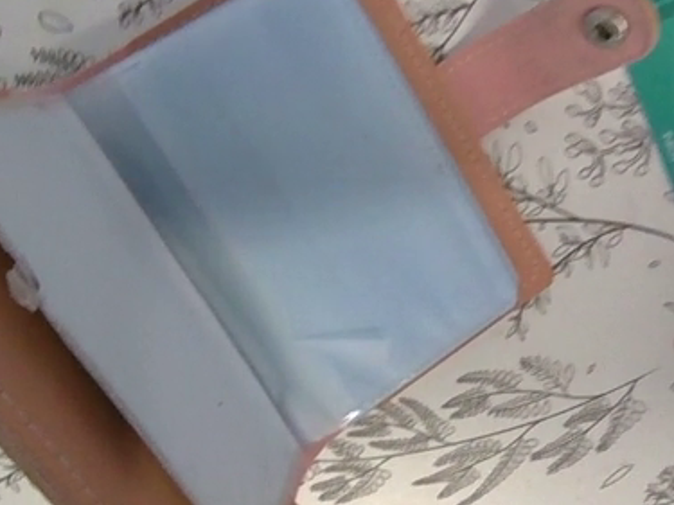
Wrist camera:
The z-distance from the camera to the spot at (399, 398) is 20.0 cm.
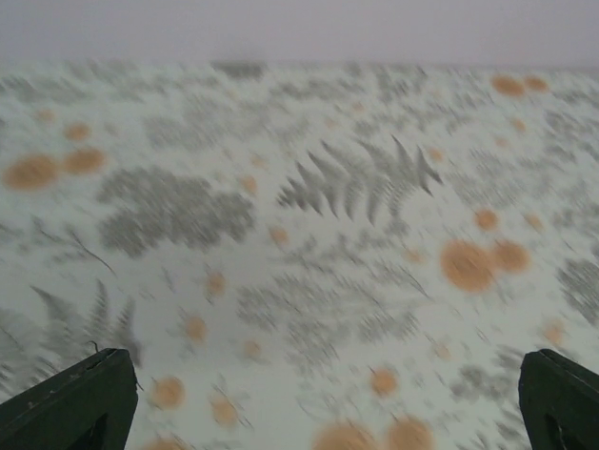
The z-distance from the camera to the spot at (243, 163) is 37.0 cm.
